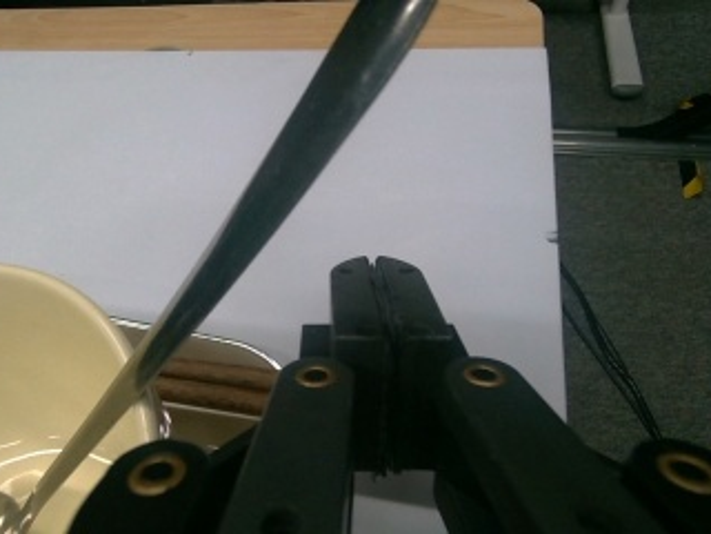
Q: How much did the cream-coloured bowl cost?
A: Can't tell from the photo
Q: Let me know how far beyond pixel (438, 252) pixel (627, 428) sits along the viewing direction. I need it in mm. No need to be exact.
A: ~596 millimetres
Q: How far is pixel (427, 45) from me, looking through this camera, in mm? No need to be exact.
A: ~303 millimetres
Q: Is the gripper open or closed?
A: The gripper is closed.
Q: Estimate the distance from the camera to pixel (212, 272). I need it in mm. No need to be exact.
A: ~66 millimetres
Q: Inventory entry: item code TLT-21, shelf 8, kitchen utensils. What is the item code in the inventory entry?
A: The item code is TLT-21.
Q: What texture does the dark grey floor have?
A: Rough, speckled carpet
